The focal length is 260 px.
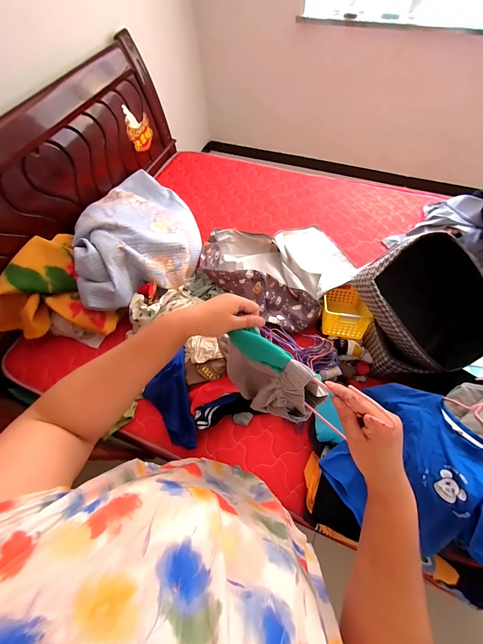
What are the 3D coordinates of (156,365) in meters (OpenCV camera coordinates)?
(-0.122, 0.063, 0.370)

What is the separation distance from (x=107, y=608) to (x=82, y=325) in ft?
3.743

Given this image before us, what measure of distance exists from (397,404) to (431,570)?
43.2cm

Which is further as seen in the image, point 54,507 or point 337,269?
point 337,269

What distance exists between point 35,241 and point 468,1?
261.3cm

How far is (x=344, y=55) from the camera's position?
1864 mm

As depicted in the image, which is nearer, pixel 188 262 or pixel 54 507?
pixel 54 507

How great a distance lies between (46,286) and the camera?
1050 mm

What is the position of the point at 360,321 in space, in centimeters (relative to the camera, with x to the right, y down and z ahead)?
(45.0, -0.1, 96.8)

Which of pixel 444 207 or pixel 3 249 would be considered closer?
pixel 3 249

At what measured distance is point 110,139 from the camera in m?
1.315

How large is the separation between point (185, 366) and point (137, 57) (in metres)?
1.591

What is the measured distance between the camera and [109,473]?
0.337m

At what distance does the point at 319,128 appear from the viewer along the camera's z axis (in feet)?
7.382

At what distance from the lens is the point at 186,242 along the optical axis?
126.3 centimetres

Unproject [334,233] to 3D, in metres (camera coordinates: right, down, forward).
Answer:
(0.508, -0.484, 1.392)

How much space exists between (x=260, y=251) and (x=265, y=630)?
1.340 m

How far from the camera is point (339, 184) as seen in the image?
61.05 inches

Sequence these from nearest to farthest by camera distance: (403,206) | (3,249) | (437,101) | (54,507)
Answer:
(54,507) < (3,249) < (403,206) < (437,101)

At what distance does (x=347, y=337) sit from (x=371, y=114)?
2.068 meters

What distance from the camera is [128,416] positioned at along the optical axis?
39.20 inches

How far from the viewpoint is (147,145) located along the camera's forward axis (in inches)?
59.69

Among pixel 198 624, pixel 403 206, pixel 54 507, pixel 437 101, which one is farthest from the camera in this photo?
pixel 437 101
